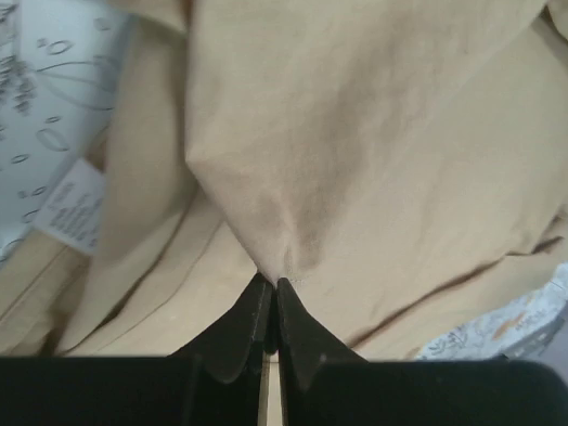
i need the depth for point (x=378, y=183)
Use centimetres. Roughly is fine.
24

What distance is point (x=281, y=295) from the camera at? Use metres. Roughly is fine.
0.12

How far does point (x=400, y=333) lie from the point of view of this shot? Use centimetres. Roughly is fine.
35

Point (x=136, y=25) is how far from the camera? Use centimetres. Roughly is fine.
13

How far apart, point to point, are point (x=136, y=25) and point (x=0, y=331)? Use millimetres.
122

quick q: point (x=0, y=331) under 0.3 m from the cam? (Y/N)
Y.

